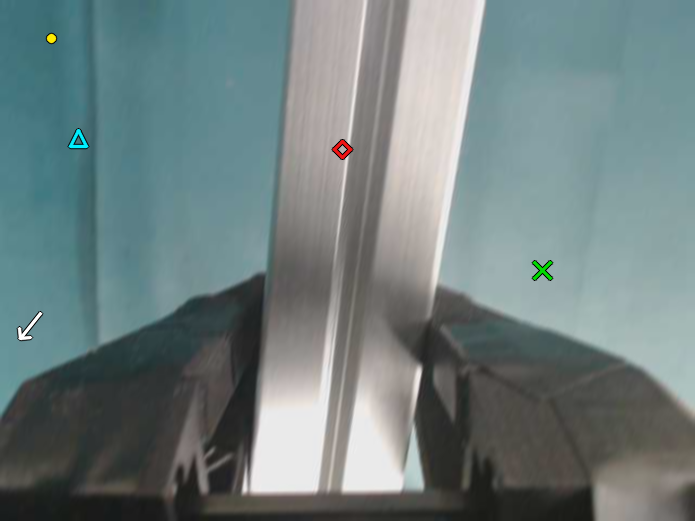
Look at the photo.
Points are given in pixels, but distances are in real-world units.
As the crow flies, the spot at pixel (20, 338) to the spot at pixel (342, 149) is 17.1 inches.
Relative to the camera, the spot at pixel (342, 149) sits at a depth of 4.6 inches.
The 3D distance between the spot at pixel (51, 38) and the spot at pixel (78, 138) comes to 2.5 inches.
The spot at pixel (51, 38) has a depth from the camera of 16.7 inches.
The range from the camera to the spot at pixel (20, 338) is 19.0 inches.
